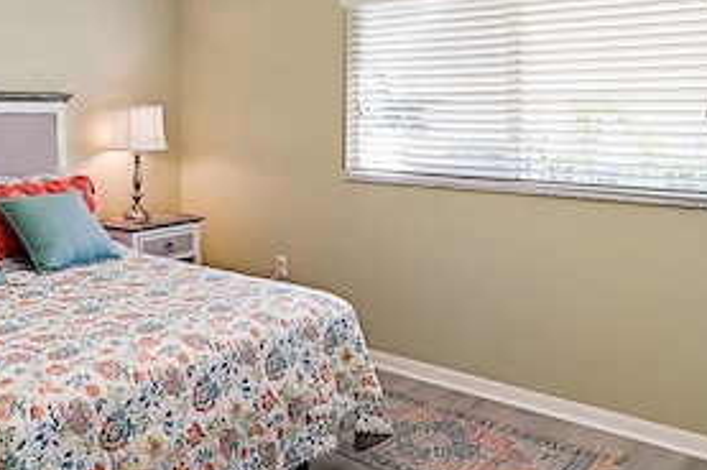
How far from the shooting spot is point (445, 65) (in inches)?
153

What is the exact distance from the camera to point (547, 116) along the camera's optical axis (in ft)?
11.9

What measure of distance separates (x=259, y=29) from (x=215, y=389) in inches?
107

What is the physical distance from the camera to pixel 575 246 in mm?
3588

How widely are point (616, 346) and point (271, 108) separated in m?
2.23

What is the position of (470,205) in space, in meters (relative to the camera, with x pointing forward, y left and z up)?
(3.86, -0.56, 0.16)

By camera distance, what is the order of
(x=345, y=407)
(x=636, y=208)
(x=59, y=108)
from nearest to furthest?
1. (x=345, y=407)
2. (x=636, y=208)
3. (x=59, y=108)

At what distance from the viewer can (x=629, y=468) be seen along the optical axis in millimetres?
3259

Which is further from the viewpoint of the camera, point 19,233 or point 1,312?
point 19,233

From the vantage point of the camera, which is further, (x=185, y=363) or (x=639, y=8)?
(x=639, y=8)

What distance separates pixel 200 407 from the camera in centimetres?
231

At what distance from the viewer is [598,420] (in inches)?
143

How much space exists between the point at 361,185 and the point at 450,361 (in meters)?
1.01

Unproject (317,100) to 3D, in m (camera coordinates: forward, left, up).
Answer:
(4.32, 0.21, 0.78)

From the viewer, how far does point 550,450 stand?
337 cm

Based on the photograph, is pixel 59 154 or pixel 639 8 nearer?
pixel 639 8

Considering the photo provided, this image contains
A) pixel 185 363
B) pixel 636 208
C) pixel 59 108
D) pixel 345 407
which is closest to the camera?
pixel 185 363

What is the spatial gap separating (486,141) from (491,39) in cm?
50

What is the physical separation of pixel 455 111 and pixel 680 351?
4.71 feet

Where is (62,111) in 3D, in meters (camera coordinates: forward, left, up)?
(4.13, 1.67, 0.71)

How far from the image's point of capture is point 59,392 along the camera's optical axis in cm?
197

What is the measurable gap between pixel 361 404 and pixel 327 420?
206mm

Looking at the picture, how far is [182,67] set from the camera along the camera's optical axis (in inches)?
192
